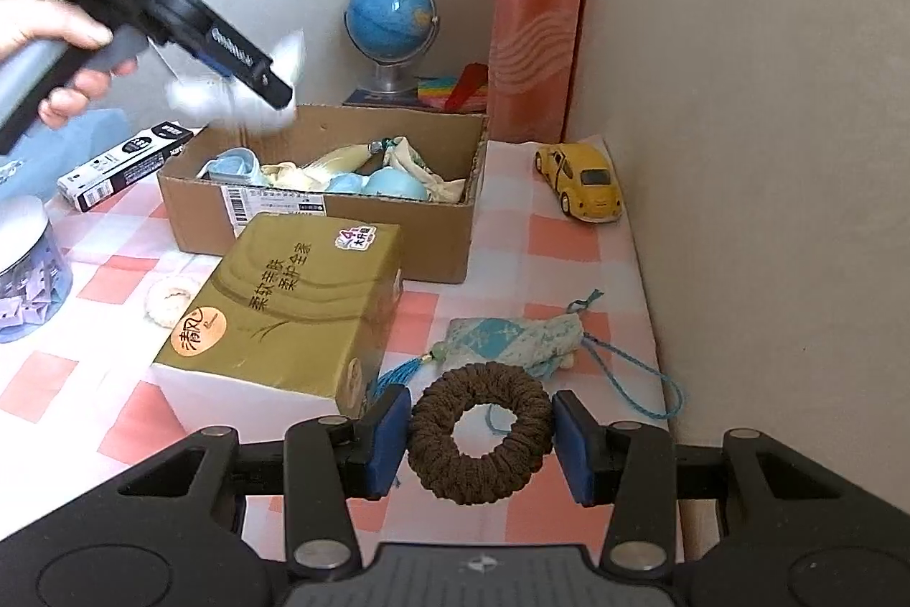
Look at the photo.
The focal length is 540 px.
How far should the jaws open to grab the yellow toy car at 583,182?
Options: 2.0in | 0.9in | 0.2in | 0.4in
2.0in
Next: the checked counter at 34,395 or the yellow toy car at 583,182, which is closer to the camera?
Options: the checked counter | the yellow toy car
the checked counter
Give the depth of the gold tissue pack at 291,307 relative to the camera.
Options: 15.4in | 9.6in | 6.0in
9.6in
